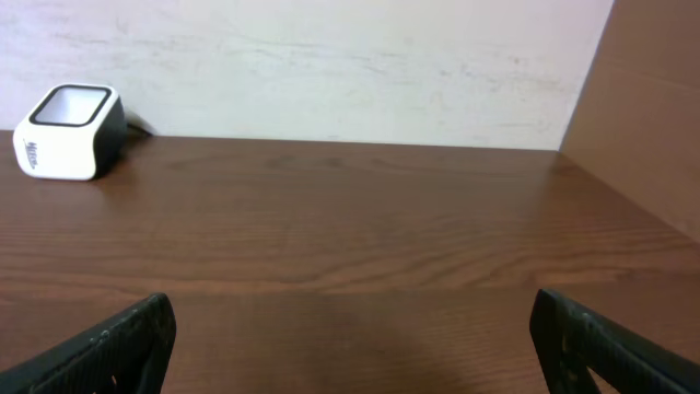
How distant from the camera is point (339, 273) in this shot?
34.2 centimetres

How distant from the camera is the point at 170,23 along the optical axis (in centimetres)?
49.3

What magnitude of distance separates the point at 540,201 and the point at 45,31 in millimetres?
726

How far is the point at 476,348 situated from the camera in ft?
0.926

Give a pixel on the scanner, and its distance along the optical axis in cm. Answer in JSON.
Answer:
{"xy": [68, 131], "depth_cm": 41.2}

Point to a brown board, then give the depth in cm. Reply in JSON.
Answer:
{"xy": [652, 109], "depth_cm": 51.9}

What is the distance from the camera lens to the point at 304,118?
23.29 inches

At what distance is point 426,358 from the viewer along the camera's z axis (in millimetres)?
270

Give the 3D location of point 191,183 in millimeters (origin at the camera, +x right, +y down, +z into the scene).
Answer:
(-200, -15, 458)

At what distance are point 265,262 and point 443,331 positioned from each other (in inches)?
6.88

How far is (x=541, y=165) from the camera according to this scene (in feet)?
2.055

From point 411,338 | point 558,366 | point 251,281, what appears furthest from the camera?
point 251,281

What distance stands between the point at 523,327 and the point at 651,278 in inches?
7.78

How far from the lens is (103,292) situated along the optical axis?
29.4 centimetres

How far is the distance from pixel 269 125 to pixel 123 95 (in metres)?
0.220

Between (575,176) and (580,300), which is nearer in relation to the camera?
(580,300)

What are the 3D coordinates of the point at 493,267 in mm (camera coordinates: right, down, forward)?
(155, 76, 372)

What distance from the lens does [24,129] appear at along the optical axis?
1.330ft

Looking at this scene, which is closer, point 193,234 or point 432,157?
point 193,234
